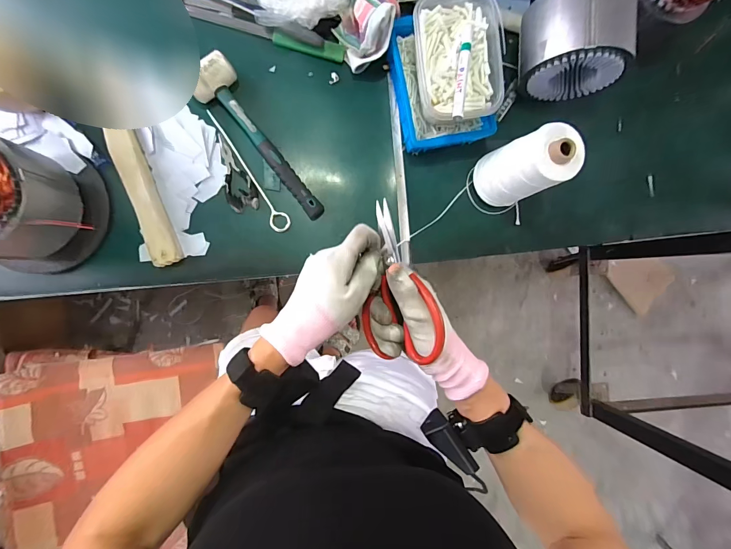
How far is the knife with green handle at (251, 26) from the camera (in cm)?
56.9
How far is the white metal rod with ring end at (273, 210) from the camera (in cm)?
57.1
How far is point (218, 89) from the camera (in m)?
0.54
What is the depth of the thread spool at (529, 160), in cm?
54.1
